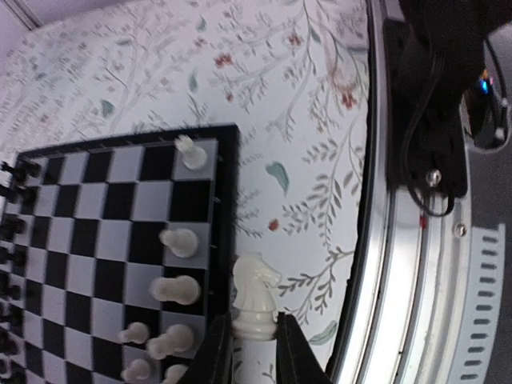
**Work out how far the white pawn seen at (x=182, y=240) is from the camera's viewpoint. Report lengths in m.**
approx. 0.171 m

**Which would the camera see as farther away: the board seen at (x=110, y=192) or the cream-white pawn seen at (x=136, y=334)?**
the board

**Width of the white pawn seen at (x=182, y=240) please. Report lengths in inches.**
approx. 0.9 in

